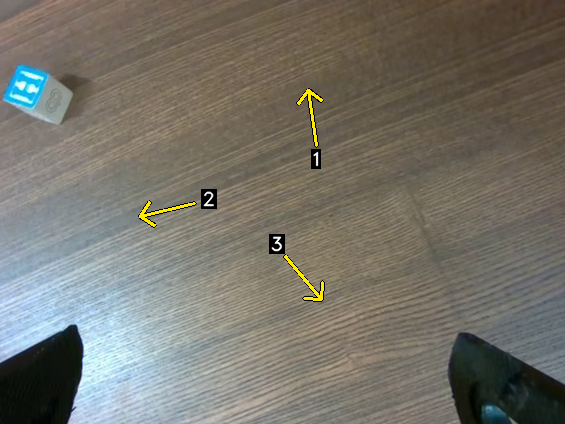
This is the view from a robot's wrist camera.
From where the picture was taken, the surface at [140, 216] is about 282 millimeters away.
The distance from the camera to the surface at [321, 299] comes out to 256 millimeters.
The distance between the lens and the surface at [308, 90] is 288 millimeters.
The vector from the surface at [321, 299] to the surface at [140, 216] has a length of 146 millimeters.
